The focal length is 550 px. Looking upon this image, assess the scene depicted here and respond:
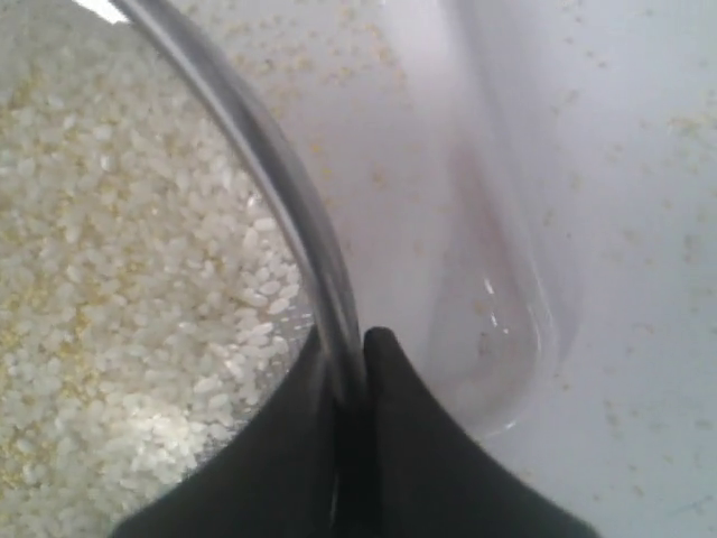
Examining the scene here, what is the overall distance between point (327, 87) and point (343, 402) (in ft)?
0.331

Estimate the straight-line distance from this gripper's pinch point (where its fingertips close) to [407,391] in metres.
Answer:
0.027

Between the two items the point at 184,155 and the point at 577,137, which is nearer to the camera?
the point at 184,155

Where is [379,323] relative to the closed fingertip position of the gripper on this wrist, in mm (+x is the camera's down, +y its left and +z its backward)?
(-8, -7, -50)

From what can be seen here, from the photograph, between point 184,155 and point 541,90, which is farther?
point 541,90

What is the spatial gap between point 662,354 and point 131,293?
151 millimetres

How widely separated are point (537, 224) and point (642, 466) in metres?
0.085

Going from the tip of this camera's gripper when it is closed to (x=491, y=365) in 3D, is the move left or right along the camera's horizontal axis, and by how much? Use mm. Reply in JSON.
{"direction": "right", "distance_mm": 42}

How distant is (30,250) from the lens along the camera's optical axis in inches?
5.13

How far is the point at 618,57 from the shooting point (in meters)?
0.154

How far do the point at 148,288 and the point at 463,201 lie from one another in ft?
0.293

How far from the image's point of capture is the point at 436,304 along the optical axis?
16.9 cm

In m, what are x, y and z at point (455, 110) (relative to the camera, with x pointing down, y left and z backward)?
(-0.038, -0.028, -0.156)

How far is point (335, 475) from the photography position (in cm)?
9.2

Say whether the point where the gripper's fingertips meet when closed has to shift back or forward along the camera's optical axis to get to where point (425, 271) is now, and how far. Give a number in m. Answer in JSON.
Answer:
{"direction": "forward", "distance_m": 0.047}

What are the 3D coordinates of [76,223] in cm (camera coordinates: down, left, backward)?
(-0.5, 6.5, -12.9)

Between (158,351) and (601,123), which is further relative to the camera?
(601,123)

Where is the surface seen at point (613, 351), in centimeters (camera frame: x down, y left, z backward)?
(3.2, -7.8, -16.9)

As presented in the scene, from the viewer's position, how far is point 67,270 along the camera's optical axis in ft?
0.430

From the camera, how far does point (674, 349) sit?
0.549 ft

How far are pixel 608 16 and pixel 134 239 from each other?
0.137m

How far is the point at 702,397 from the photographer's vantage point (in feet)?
0.556

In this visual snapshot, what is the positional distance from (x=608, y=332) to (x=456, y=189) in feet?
0.209

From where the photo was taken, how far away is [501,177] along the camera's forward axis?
15.8cm

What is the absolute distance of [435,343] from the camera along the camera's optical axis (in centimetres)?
17.1
